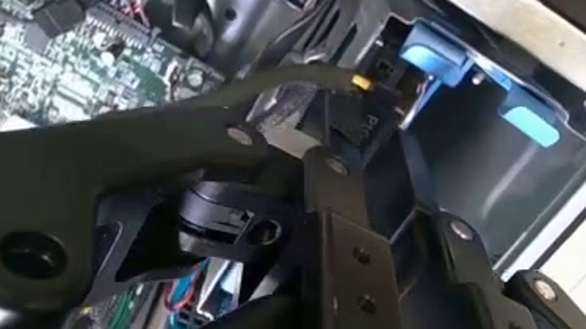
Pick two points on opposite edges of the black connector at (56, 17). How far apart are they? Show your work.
Real size ≈ 2.0 cm
Opposite edges: (38, 27), (81, 5)
Apparent size = sqrt((81 - 38)^2 + (27 - 5)^2) = 48 px
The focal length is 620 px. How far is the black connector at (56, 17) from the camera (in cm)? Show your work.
Depth = focal length * real size / apparent size = 620 * 2.0 / 48 = 25.8 cm
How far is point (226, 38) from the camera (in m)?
0.303
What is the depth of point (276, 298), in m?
0.087
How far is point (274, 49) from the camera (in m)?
0.217
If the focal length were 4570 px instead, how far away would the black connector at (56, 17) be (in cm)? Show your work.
Depth = focal length * real size / apparent size = 4570 * 2.0 / 48 = 190.4 cm
